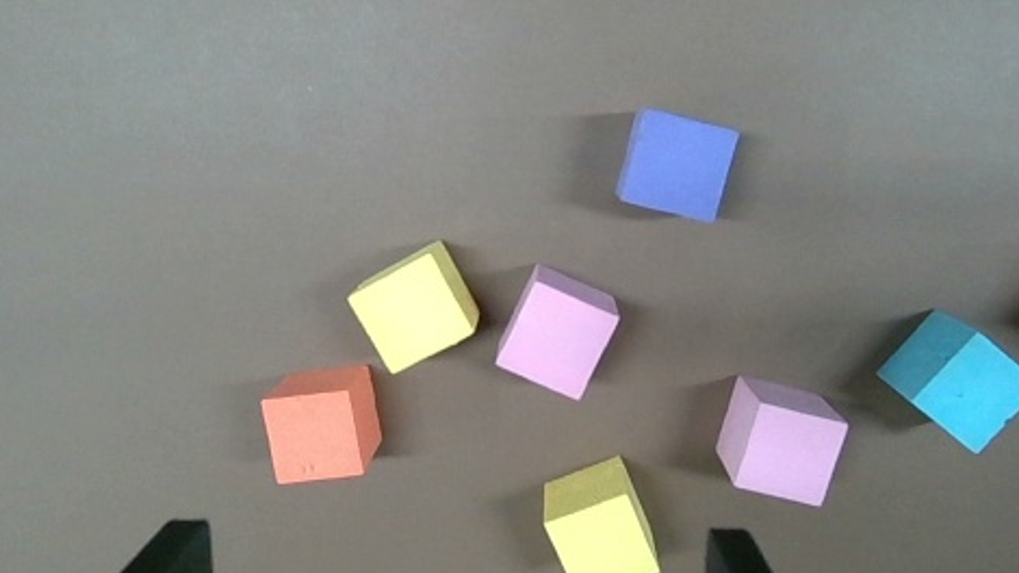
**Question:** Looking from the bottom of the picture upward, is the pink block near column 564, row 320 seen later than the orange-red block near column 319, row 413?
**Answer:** Yes

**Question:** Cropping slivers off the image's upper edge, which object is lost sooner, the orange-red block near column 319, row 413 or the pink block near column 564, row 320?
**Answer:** The pink block

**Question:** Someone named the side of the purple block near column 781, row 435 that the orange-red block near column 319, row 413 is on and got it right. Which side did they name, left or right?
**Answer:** Left

